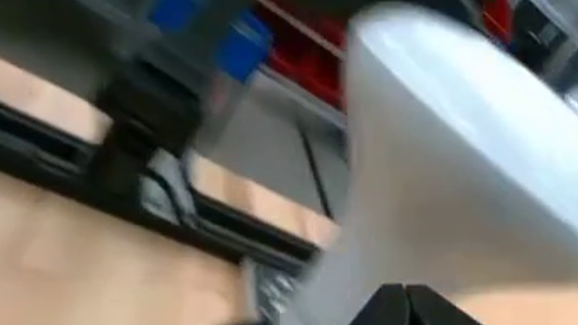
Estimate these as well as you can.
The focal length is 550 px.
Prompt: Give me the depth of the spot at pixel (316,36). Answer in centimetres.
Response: 324.3 centimeters

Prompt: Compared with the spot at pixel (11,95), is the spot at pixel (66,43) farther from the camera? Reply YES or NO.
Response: YES

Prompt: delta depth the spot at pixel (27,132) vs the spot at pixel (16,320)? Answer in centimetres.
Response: 13.6 centimeters

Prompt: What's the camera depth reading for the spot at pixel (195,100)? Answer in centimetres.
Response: 49.1 centimeters

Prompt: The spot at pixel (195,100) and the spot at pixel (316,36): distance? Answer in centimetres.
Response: 284.4 centimeters

